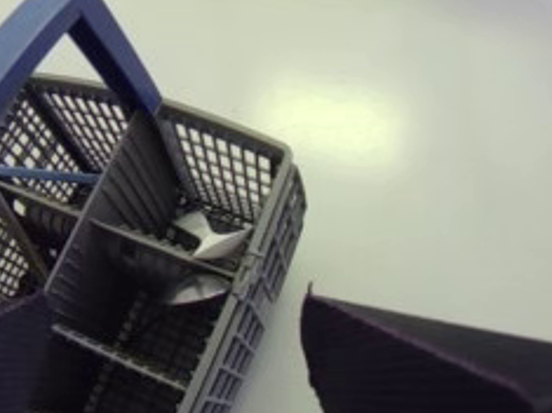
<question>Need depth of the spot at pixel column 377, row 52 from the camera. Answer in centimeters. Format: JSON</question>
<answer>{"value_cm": 38.6}</answer>
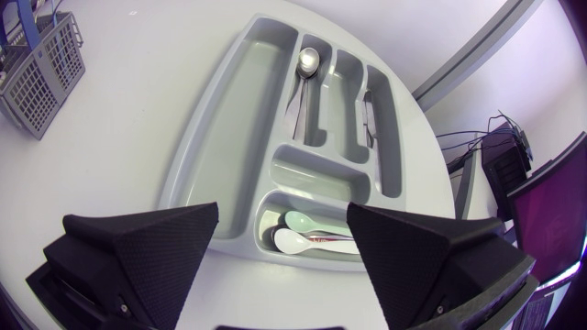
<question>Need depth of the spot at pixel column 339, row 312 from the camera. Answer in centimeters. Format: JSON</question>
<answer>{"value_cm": 19.6}</answer>
